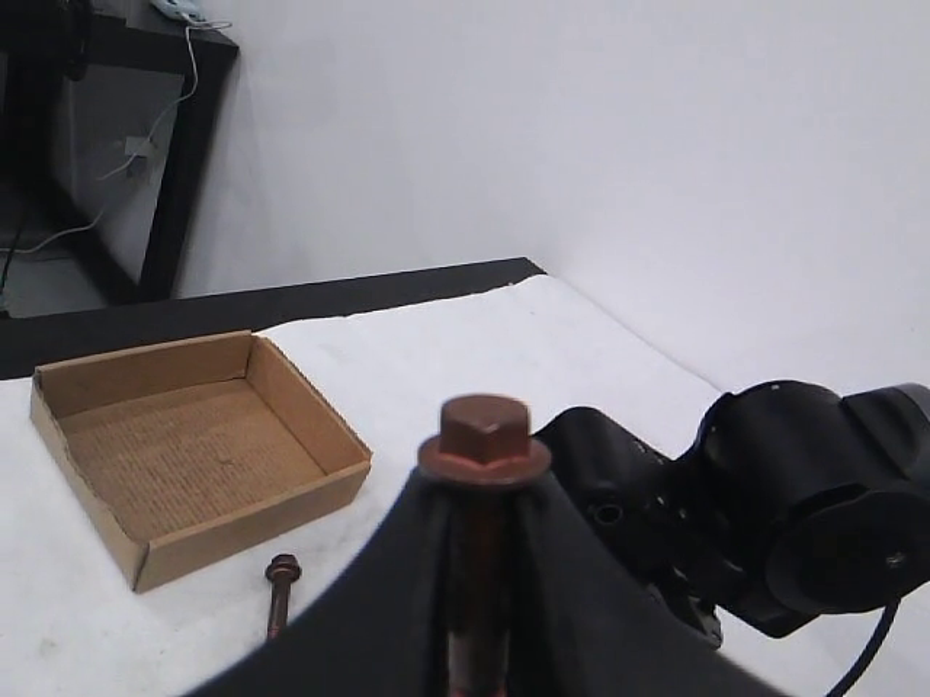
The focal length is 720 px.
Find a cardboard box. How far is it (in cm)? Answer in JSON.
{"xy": [209, 443], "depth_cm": 49.1}
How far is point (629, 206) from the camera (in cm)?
87.3
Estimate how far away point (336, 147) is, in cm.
121.7
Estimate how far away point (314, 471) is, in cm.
50.4
